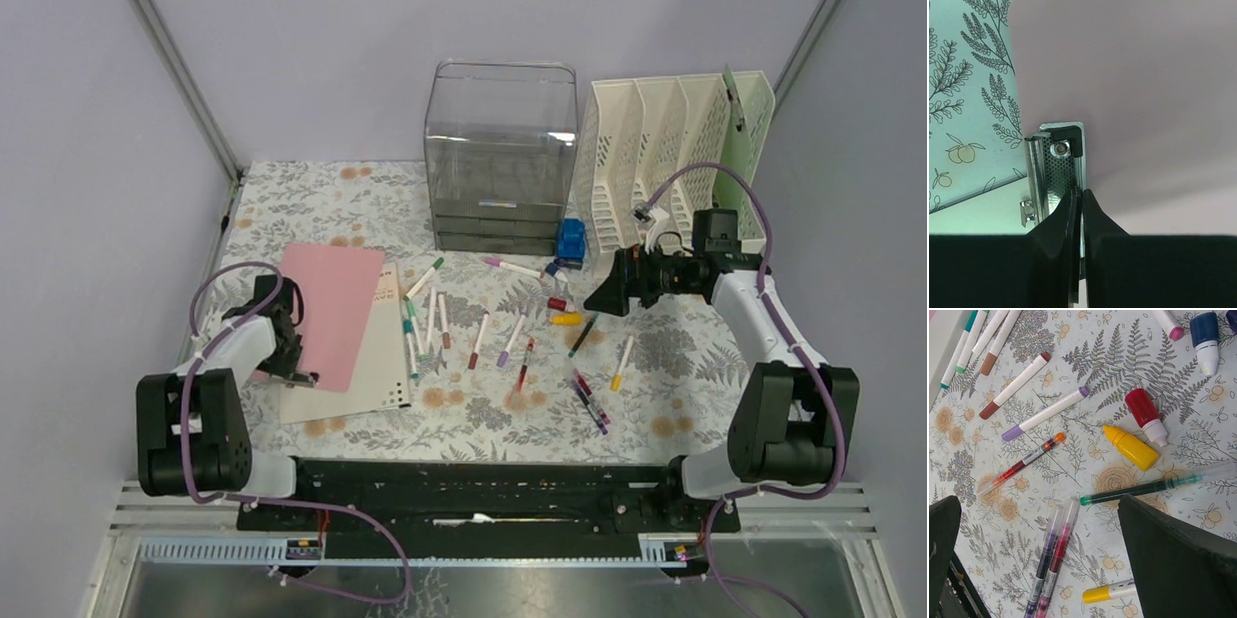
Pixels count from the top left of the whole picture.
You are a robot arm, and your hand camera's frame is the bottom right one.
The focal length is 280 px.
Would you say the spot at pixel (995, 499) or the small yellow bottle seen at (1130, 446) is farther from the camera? the spot at pixel (995, 499)
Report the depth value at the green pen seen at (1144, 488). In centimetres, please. 27.2 centimetres
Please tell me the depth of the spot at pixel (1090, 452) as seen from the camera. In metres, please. 0.305 metres
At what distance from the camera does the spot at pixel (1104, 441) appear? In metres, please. 0.300 metres
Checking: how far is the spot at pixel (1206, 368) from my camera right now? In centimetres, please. 25.9 centimetres
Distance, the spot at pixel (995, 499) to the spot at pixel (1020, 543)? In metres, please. 0.067 metres
